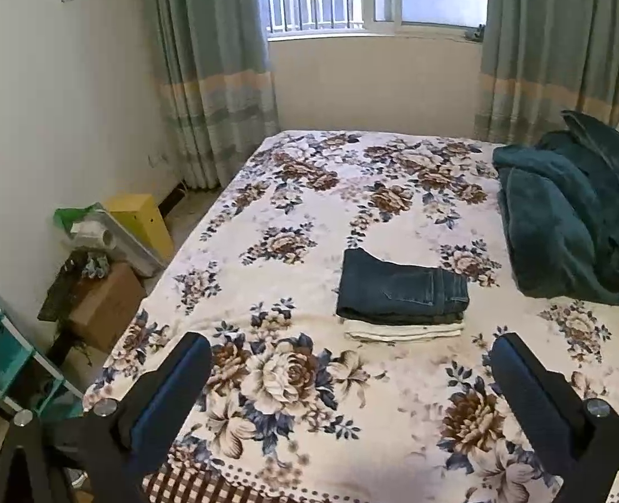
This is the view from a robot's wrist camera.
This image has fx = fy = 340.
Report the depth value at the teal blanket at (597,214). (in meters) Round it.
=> 0.70 meters or so.
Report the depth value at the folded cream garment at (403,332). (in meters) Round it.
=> 0.73 meters or so.
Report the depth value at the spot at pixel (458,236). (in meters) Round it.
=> 0.98 meters or so.
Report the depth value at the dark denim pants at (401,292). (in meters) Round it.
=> 0.76 meters or so.
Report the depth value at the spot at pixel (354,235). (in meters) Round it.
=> 1.03 meters or so.
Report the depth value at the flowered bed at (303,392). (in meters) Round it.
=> 0.67 meters or so.
